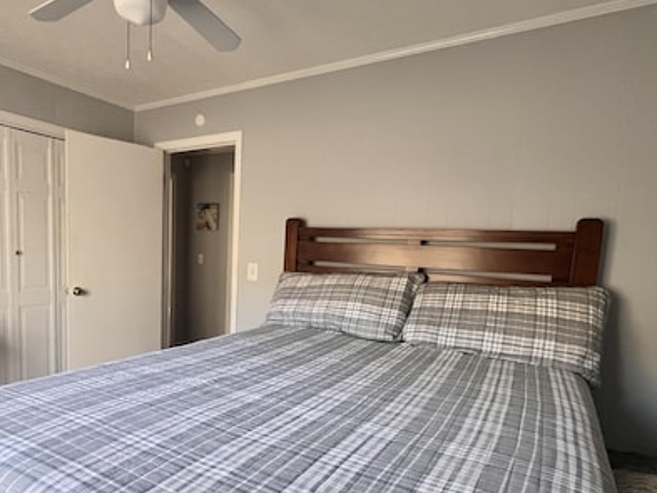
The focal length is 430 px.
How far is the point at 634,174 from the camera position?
2239mm

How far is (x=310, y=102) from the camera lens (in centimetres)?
293

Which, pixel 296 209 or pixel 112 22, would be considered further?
pixel 296 209

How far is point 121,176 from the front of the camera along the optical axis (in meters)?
3.13

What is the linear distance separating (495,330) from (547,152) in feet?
3.10

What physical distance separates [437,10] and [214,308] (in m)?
3.35

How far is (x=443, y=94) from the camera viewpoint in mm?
2600

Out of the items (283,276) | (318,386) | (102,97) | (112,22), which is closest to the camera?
(318,386)

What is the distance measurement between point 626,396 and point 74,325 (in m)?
3.27

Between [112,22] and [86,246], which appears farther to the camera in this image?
[86,246]

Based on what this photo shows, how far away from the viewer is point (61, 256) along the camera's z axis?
2896mm

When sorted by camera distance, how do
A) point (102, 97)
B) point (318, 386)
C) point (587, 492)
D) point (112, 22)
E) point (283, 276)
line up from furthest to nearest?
point (102, 97), point (283, 276), point (112, 22), point (318, 386), point (587, 492)

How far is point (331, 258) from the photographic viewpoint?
2761 millimetres

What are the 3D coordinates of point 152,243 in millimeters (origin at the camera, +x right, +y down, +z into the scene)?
(-1463, -21, 3390)

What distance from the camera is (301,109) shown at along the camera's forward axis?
2954 mm

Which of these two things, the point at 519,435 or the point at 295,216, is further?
the point at 295,216

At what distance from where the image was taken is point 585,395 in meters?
1.62

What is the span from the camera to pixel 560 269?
2.28 m

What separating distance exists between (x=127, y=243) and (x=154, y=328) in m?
0.75

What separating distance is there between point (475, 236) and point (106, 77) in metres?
2.59

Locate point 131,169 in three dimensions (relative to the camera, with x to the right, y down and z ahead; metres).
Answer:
(-1.54, -0.59, 3.21)

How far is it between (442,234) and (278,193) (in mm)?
1119

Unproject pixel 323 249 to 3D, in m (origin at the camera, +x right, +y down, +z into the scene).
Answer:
(-0.06, 0.04, 2.79)
